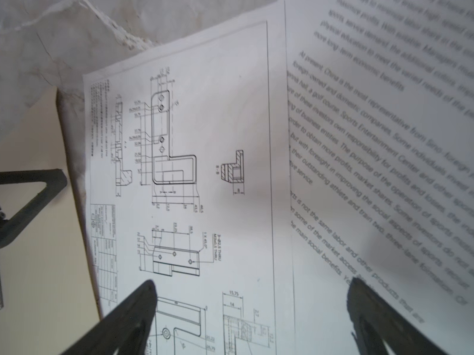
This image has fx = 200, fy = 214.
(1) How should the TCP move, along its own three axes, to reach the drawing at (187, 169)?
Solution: left by 0.048 m; up by 0.023 m; forward by 0.078 m
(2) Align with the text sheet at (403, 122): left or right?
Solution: right
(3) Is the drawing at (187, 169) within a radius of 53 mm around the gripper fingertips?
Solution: no
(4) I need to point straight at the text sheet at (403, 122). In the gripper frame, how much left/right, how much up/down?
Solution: right by 0.078 m; up by 0.064 m
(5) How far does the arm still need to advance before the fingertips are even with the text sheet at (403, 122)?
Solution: 0.040 m
